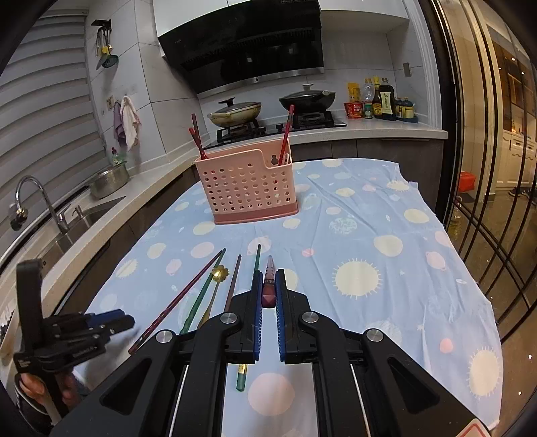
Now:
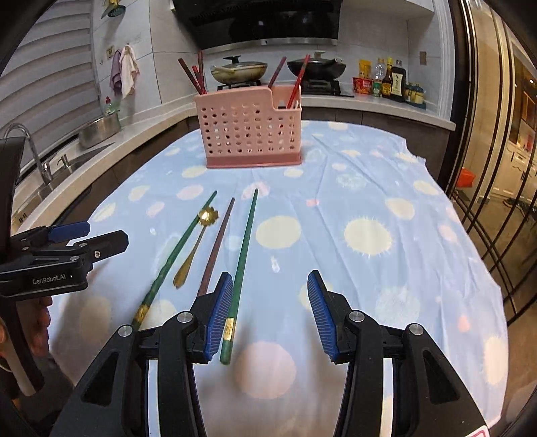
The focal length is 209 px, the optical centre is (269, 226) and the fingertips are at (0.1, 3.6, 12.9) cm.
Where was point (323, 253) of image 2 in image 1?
[316, 301]
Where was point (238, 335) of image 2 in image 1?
[250, 370]
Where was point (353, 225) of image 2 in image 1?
[343, 269]
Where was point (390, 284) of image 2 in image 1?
[374, 320]
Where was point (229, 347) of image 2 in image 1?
[243, 379]
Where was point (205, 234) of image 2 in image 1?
[219, 289]
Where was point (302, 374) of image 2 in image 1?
[300, 396]
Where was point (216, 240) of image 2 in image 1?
[228, 294]
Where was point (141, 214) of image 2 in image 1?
[161, 271]
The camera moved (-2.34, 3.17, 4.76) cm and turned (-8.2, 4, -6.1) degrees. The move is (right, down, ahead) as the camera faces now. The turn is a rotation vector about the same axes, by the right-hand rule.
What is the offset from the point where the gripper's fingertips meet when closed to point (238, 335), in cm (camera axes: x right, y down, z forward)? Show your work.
In image 1: (250, 370)
Lens distortion: too large to triangulate
Depth by eye ≈ 15.4 cm
Right of the camera ≈ -2.6 cm
Down from the camera ≈ 9.0 cm
Offset = (right, down, depth) - fingertips = (-2.6, 9.0, 15.4) - (0.1, 3.6, 12.9) = (-2.7, 5.4, 2.5) cm
If I closed now, would that point be between the fingertips? no
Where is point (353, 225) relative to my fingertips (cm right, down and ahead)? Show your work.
In image 1: (343, 269)
Lens distortion: small
With the camera's turn undone = (343, 269) rotated by (8.2, -4, 6.1) degrees = (322, 244)
Shift in x = 322 - 353 = -31 px
Pixels from centre = 322 - 269 = 53 px
Depth = (focal length × move right - pixels from centre × move ahead) / shift = (209 × (-2.34) - 53 × 4.76) / (-31) = (-489.06 - 252.28) / (-31) = -741.34 / (-31) = 23.9 cm
Right of the camera ≈ 10.2 cm
Down from the camera ≈ -0.1 cm
Offset = (right, down, depth) - fingertips = (10.2, -0.1, 23.9) - (0.1, 3.6, 12.9) = (10.1, -3.7, 11.0) cm
If I closed now, would that point be between the fingertips? no
